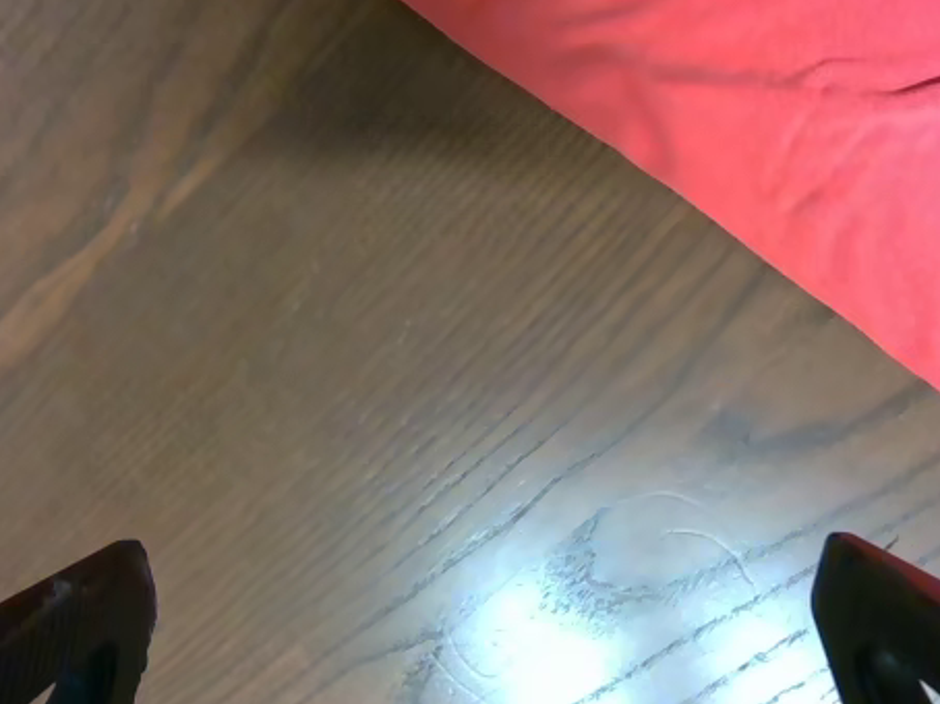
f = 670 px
How far laterally do the gripper fingers have to travel to be aligned with the fabric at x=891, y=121, in millimetres? Use a full sentence.
For the fingers to line up with the fabric, the hand should shift 130 millimetres right.

depth of the fabric
Measure in millimetres. Tell me briefly.
The depth of the fabric is 211 millimetres.

